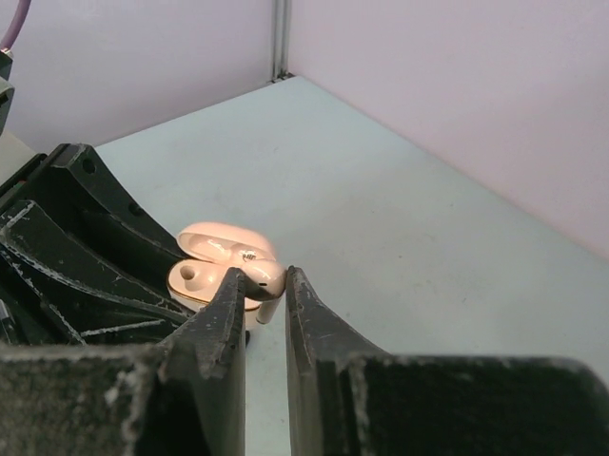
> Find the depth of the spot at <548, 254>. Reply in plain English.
The camera is 648 mm from the spot at <548, 254>.
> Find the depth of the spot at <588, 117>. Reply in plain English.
The camera is 590 mm from the spot at <588, 117>.
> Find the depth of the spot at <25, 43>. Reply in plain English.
The camera is 632 mm from the spot at <25, 43>.
